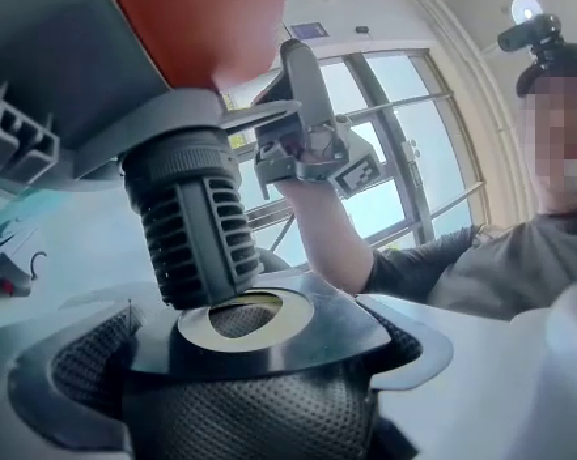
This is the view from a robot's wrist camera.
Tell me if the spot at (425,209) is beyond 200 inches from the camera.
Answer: No.
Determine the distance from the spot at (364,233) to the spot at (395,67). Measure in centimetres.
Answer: 262.1 centimetres.
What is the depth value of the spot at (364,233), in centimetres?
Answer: 253.8 centimetres.
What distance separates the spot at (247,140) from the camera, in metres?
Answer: 2.152 metres.
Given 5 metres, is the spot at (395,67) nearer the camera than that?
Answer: Yes.
